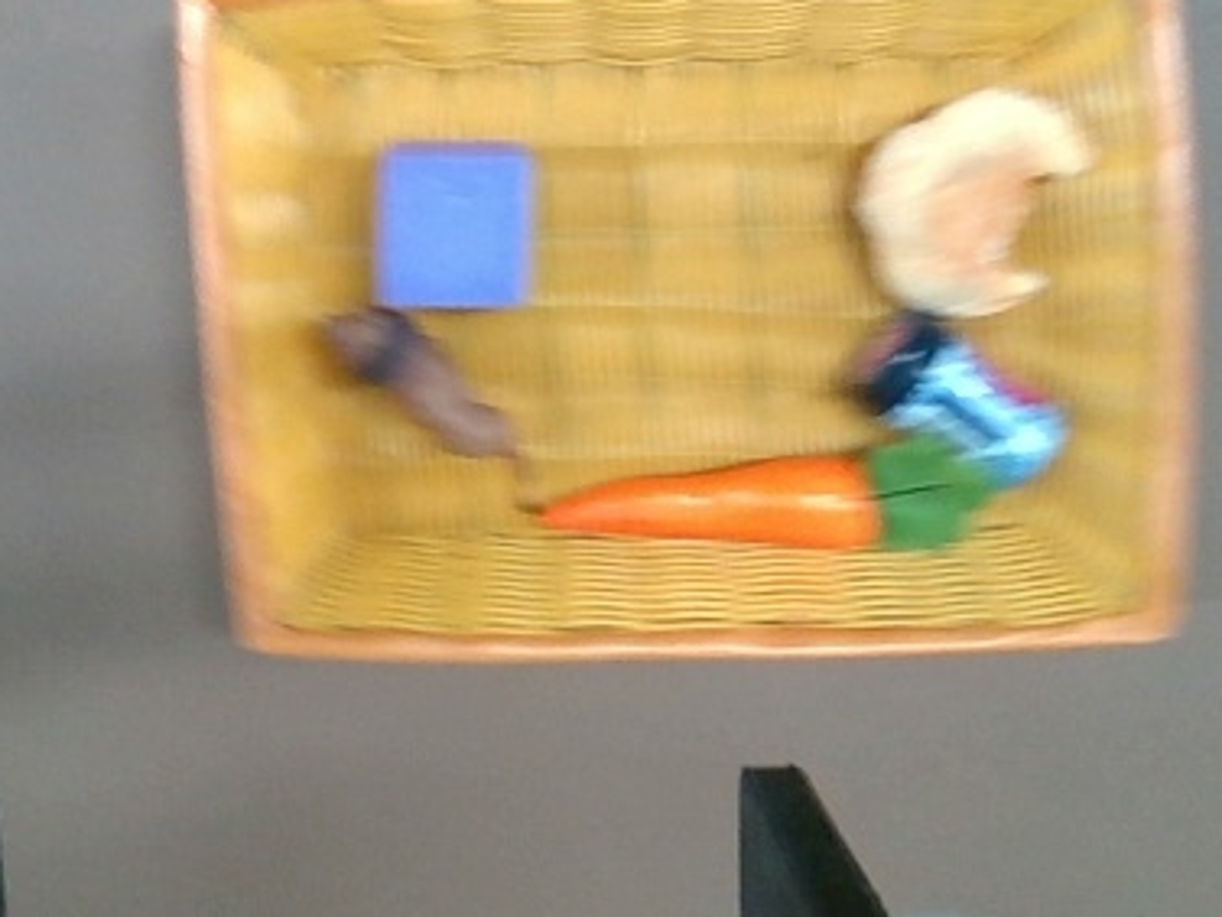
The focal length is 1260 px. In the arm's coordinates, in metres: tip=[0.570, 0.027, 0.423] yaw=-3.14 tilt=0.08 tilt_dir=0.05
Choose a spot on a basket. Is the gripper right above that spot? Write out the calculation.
Basket: at (700, 99)
Going straight down, the gripper lands at: (499, 352)
Error right in the picture ≈ 0.090 m
Error up in the picture ≈ 0.113 m
Picture right, in the arm's axes = (cos(yaw), sin(yaw)) = (cos(-3.14), sin(-3.14)) = (-1.000, -0.002)
Picture up, in the arm's axes = (-sin(yaw), cos(yaw)) = (0.002, -1.000)
Move = error right × picture right + error up × picture up = 0.090 × (-1.000, -0.002) + 0.113 × (0.002, -1.000) = (-0.090, -0.113) m
Target = tip + move = (0.570, 0.027) + (-0.090, -0.113) = (0.480, -0.086) m
Length of the move = √((-0.090)² + (-0.113)²) = 0.144 m
Lined up (within 0.02 m)? 0.144 ≥ 0.02, so no
